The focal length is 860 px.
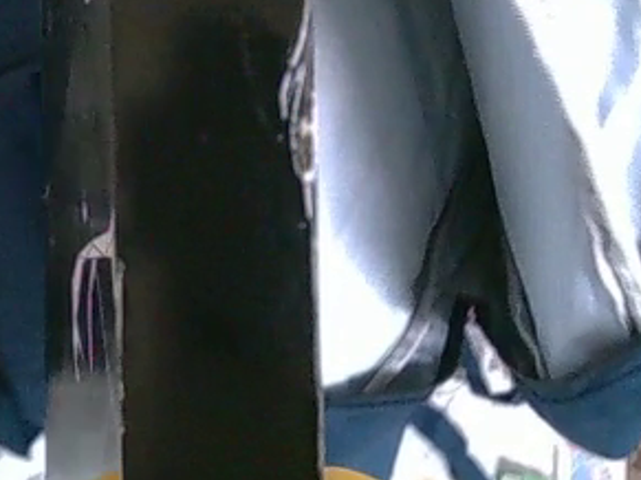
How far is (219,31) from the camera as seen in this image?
0.185 ft

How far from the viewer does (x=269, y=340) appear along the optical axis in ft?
0.188

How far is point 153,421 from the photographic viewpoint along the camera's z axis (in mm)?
58

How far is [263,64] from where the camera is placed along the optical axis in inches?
2.23

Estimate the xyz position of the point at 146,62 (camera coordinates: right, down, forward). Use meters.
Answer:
(-0.012, -0.012, 0.056)

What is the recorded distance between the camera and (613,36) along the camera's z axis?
20.0 centimetres

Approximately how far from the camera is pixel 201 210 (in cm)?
5.7

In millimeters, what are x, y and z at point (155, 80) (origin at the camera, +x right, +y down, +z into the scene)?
(-11, -11, 56)

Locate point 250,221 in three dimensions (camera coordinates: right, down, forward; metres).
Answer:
(-0.005, -0.001, 0.057)

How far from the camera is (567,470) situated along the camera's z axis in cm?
64.4

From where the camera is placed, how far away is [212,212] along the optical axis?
57 mm

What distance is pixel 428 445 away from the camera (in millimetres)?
488
